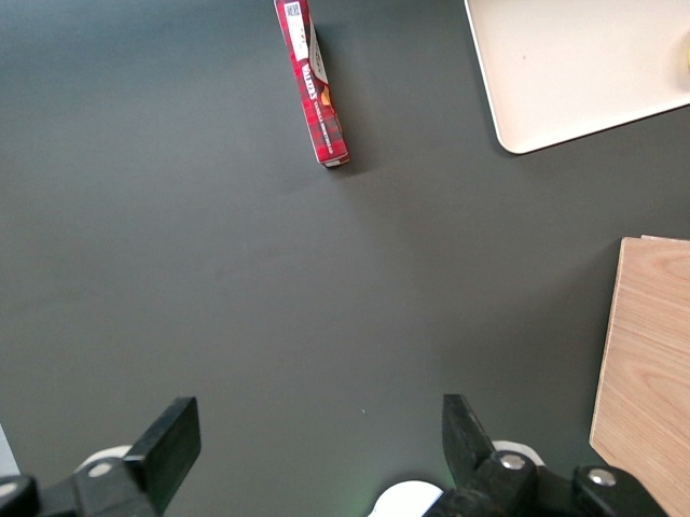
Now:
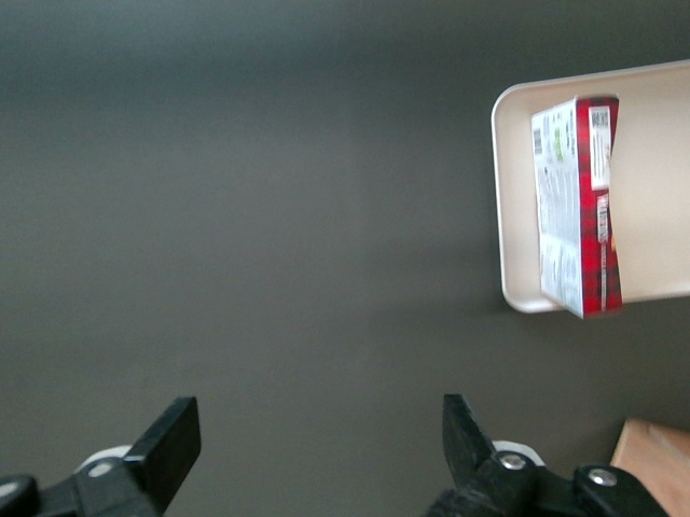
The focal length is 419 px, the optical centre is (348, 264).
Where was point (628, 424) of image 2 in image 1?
[623, 238]
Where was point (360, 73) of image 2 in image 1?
out of view
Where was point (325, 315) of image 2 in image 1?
[358, 185]
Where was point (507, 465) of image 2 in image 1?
on the gripper
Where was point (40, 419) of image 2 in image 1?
[136, 318]
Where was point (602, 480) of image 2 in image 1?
on the gripper
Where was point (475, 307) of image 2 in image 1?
[479, 158]
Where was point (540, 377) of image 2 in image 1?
[543, 210]
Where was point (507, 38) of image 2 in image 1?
out of view
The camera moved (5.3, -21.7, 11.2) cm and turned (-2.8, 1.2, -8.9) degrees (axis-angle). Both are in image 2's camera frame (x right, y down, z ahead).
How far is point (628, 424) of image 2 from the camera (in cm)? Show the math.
Same point in image 1: (623, 238)
Lens distortion: small
Without the rotation = (623, 238) rotated by (2.8, -1.2, 8.9) degrees = (613, 260)
Parallax in y = 260 - 424 = -164 px
Pixels from centre = 260 - 264 = -4 px
Depth = (focal length · move down - pixels from centre · move ahead) / parallax = (419 · (-21.7) - (-4) · 11.2) / (-164) = (-9092.3 - (-44.8)) / (-164) = -9047.5 / (-164) = 55.2 cm
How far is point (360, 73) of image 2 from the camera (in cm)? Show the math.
Same point in image 1: out of view, so can't triangulate
Depth ≈ 48.1 cm
